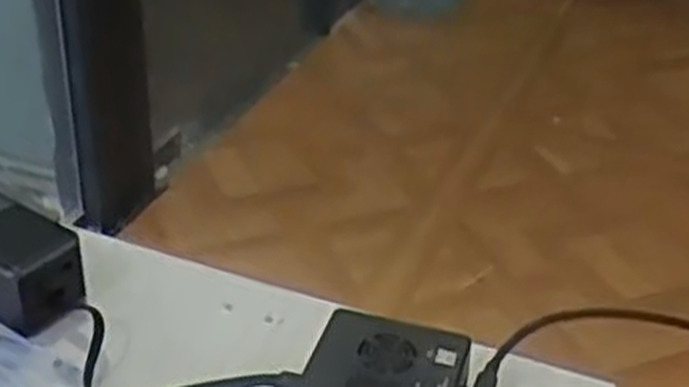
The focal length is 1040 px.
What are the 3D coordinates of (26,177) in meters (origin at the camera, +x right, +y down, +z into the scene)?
(-0.576, -0.029, 1.870)

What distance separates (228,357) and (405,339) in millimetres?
127

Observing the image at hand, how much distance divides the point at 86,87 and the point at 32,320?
1064 millimetres

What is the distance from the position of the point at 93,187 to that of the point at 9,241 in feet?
4.047

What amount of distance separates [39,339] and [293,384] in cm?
15.6

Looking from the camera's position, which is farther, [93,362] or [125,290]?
[125,290]

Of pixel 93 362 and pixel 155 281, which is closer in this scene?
pixel 93 362

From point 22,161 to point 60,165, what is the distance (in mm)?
125

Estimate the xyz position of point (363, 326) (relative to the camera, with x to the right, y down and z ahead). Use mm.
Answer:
(10, 71, 549)

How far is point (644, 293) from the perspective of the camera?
2.000 m

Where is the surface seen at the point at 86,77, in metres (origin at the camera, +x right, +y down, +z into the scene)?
(-0.396, -0.177, 1.590)

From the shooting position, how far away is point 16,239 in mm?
594

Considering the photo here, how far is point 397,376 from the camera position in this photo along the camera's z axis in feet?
1.697

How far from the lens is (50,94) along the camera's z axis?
1.644 m

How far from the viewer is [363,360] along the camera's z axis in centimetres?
52.8

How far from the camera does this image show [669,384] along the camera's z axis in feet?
5.264

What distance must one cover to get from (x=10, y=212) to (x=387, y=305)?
4.739 ft

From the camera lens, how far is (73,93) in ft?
5.288

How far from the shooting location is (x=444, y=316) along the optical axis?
1893mm

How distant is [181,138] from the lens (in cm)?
211.3
